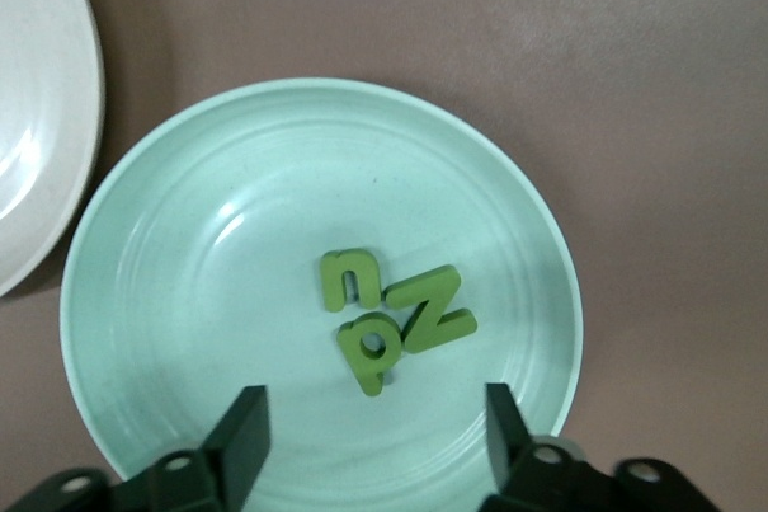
Query: The gripper should line up with the green letter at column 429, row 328; which way should it move sideways?
Result: Right
Query: Would you say the mint green plate at column 193, row 289 is to the left of my fingertips?
Result: Yes
